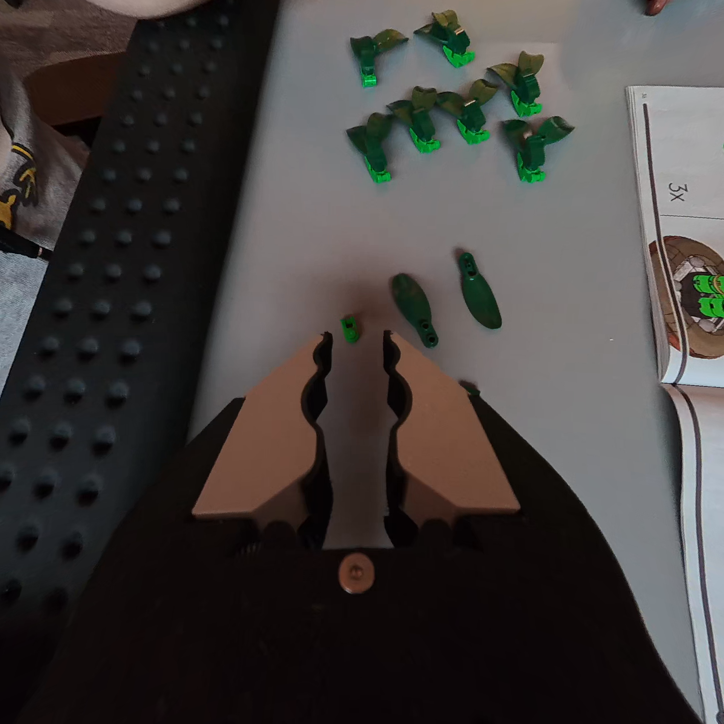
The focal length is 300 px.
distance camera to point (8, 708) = 12.1 centimetres
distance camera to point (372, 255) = 18.2 centimetres
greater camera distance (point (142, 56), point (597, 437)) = Point (142, 56)
